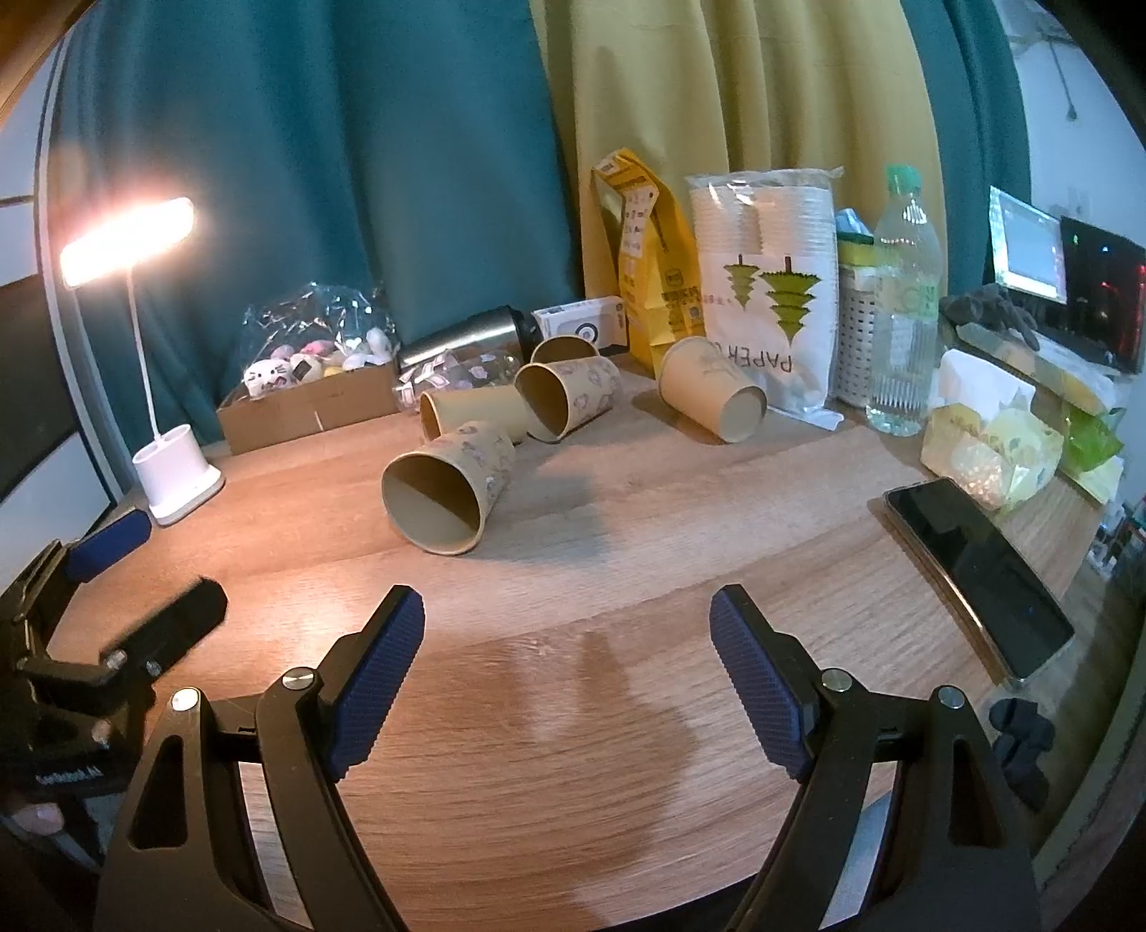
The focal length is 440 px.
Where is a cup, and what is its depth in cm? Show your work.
Pixel: (439, 490)
Edge pixels: (392, 523), (512, 463)
Size in the image = √((512 − 392)² + (523 − 463)²) = 134 px
Real size ≈ 9.1 cm
Distance from the camera = focal length × real size ÷ size in the image = 440 × 9.1 ÷ 134 = 29.9 cm
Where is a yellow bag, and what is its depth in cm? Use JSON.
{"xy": [658, 276], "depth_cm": 44.2}
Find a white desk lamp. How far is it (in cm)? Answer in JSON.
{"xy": [193, 477], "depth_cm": 37.7}
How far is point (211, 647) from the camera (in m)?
0.206
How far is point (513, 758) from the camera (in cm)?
15.6
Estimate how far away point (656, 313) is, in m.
0.455
